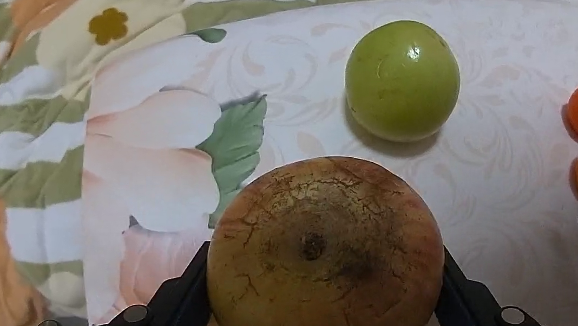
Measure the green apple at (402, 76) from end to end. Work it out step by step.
Actual size ≈ 5.2 cm
Endpoints: (402, 20), (402, 141)
Apparent size = 141 - 20 = 121 px
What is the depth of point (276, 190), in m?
0.090
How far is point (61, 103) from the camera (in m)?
0.385
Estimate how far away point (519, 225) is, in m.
0.145
